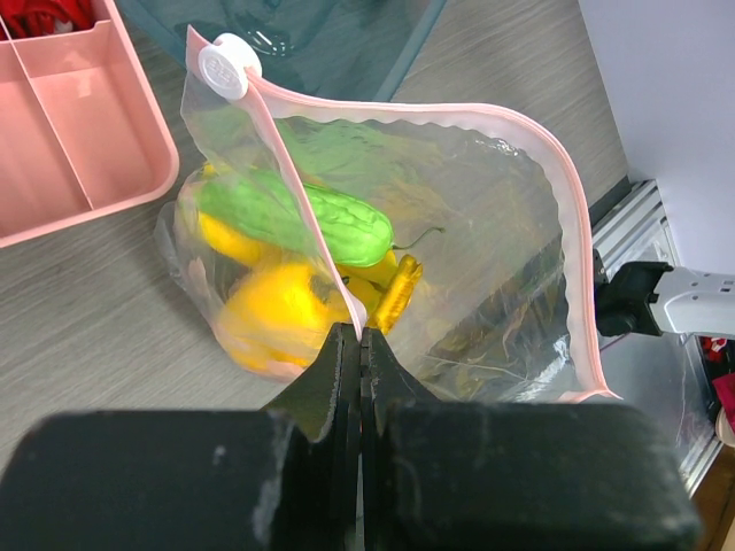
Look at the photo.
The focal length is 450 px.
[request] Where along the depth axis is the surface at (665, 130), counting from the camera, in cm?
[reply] The surface at (665, 130) appears at a camera distance of 70.8 cm.
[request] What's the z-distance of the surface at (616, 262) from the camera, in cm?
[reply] Seen from the camera, the surface at (616, 262) lies at a depth of 72.0 cm.
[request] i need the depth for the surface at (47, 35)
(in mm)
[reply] The surface at (47, 35) appears at a camera distance of 305 mm.
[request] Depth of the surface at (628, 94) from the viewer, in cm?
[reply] Along the camera's viewing axis, the surface at (628, 94) is 70.3 cm out.
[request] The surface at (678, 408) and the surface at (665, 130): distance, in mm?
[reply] As the crow flies, the surface at (678, 408) to the surface at (665, 130) is 507 mm.
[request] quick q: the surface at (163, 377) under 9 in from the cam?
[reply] no
